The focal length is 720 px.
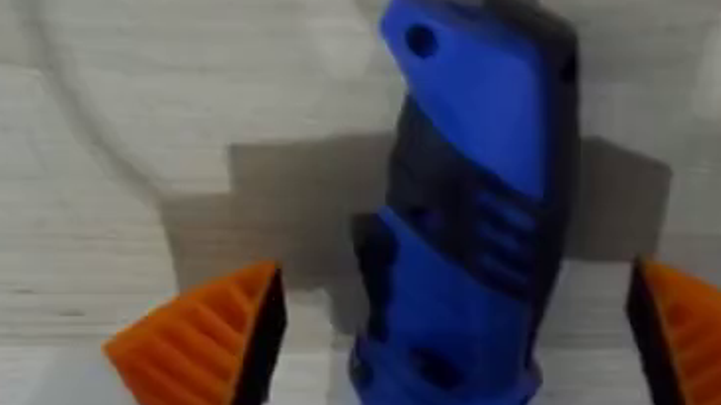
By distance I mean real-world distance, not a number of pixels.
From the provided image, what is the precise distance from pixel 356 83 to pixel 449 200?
0.044 metres

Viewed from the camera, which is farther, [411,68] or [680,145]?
[680,145]

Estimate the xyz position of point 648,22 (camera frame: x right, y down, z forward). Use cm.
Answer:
(7.3, -4.5, 17.8)

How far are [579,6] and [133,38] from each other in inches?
4.32

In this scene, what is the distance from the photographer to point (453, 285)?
0.173 m

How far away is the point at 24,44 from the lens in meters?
0.189

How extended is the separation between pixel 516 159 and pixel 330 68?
0.057m

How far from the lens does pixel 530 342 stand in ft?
0.627

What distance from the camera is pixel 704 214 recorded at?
20.4 cm

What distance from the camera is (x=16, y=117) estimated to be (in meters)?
0.198

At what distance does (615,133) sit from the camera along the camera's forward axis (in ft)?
0.634

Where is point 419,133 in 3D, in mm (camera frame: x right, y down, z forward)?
(14, -16, 164)

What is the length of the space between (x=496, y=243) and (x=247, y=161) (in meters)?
0.074

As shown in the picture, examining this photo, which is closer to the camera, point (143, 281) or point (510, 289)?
point (510, 289)

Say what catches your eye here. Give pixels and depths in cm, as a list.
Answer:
- blue pen-shaped electric screwdriver (459, 243): 16.8 cm

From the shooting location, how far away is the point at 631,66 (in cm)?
18.4

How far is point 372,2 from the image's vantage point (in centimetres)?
17.9

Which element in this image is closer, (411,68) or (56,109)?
(411,68)
